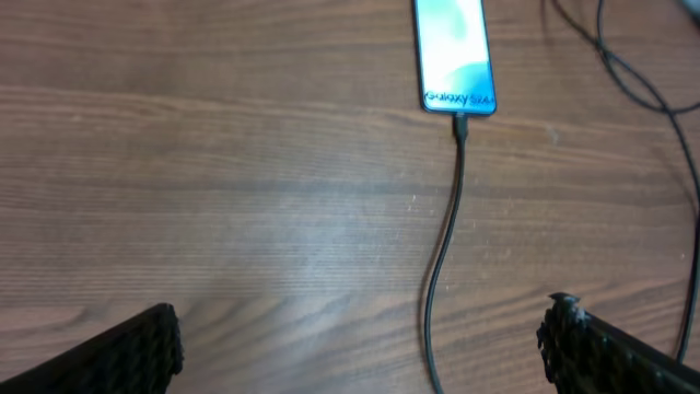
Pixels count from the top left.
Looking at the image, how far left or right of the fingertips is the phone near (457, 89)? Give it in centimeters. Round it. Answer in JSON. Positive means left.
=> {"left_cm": -10}
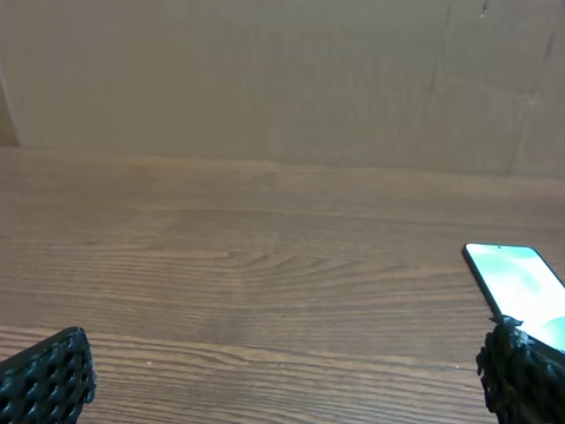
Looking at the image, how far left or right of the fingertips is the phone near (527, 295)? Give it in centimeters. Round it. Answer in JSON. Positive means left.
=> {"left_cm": -23}
